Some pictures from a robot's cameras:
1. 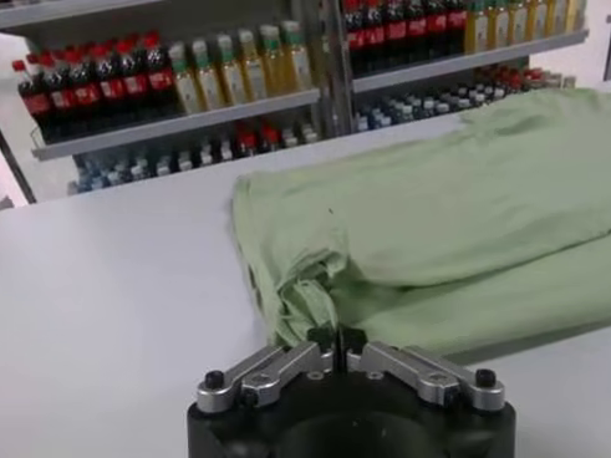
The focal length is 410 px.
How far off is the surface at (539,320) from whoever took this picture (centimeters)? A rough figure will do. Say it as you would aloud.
twenty-four centimetres

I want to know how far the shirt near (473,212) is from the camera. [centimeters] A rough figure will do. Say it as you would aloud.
thirty-four centimetres

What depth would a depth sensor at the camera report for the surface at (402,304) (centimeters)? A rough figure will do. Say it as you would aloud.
twenty-eight centimetres

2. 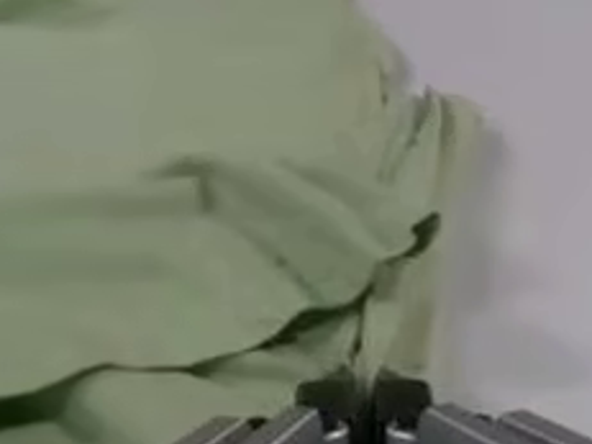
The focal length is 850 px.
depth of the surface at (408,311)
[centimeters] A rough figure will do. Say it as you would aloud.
twenty-six centimetres

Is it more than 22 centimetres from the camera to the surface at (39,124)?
yep

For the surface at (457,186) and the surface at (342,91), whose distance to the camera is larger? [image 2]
the surface at (342,91)

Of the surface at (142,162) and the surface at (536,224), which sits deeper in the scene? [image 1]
the surface at (142,162)

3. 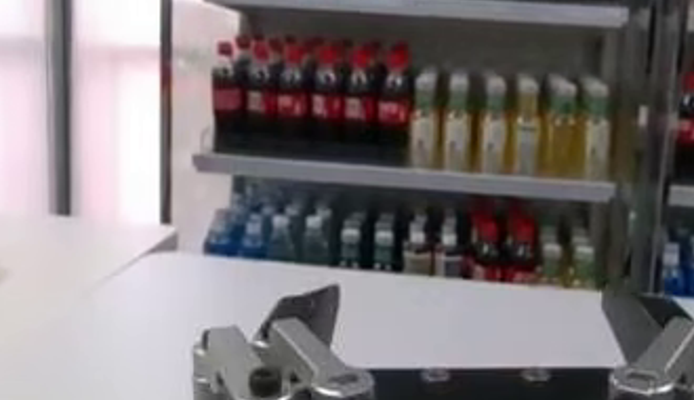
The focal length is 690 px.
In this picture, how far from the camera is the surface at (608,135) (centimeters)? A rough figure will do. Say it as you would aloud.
one hundred thirty-seven centimetres

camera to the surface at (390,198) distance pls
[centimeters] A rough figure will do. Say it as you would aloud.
one hundred seventy-two centimetres

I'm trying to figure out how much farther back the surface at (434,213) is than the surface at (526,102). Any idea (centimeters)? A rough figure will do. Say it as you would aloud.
twenty-six centimetres

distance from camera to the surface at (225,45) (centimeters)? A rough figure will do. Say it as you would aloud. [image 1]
one hundred twenty-three centimetres

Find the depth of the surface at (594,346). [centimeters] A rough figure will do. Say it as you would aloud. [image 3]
fifty-five centimetres

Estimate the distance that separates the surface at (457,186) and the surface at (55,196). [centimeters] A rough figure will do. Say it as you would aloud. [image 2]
fifteen centimetres

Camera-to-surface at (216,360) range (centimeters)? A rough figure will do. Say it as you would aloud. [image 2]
twenty-six centimetres

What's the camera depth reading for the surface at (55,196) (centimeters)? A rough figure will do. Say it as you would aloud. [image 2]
twenty-nine centimetres

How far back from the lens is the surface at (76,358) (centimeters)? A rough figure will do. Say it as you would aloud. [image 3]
fifty-two centimetres

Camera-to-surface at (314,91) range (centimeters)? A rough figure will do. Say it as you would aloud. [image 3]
one hundred forty-five centimetres

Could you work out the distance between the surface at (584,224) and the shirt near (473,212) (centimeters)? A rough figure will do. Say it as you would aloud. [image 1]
eight centimetres

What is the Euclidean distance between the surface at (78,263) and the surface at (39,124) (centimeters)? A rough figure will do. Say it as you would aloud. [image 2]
eleven centimetres

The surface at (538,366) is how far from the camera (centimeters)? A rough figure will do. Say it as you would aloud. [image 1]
twenty-two centimetres

